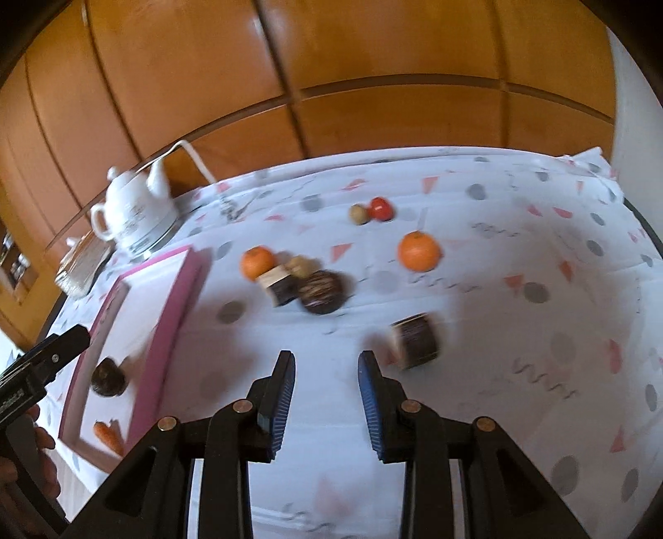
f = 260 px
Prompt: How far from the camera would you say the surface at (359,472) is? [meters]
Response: I'd estimate 0.132 m.

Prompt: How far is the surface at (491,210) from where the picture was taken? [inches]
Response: About 10.8 in.

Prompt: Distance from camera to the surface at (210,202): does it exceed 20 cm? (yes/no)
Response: Yes.

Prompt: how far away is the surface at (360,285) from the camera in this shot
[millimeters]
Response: 244 mm, roughly.

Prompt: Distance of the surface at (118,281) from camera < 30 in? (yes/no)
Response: Yes.

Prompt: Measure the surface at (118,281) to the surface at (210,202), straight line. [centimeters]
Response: About 25.1 cm, straight-line.

